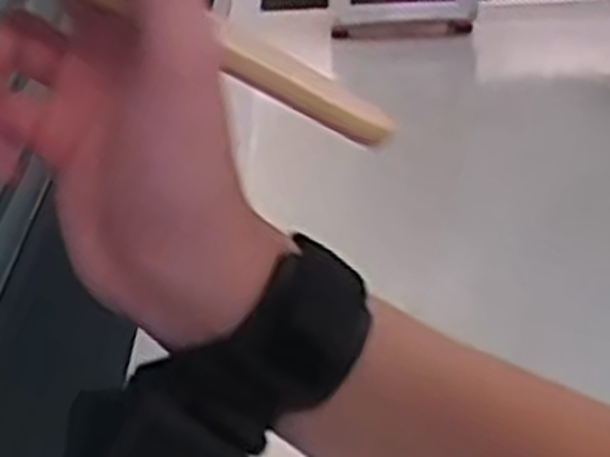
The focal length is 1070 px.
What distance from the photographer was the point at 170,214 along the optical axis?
274 millimetres

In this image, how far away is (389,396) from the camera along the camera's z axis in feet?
1.07

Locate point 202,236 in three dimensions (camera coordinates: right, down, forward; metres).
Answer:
(-0.027, 0.002, 0.277)

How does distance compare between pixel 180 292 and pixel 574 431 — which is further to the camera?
pixel 574 431

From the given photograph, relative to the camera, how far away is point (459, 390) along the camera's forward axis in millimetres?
335

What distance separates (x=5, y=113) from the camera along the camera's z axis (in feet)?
1.05

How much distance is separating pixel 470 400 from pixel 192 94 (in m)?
0.13

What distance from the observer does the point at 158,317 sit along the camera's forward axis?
299mm

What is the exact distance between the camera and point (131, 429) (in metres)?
0.30

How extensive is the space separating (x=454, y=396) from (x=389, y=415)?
2.2 cm

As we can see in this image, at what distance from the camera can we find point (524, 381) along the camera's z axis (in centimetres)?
35.2

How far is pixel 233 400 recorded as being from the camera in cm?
31.4

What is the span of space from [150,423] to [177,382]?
0.02 m

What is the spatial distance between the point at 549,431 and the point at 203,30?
17.1cm

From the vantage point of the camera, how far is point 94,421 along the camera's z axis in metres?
0.30

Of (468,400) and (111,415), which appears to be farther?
(468,400)

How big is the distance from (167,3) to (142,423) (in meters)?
0.12

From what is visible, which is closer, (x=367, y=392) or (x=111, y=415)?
(x=111, y=415)

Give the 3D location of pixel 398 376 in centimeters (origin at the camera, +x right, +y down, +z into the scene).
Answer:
(2.8, 4.4, 32.6)

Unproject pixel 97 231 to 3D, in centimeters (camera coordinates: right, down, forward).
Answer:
(-5.8, 0.1, 29.8)
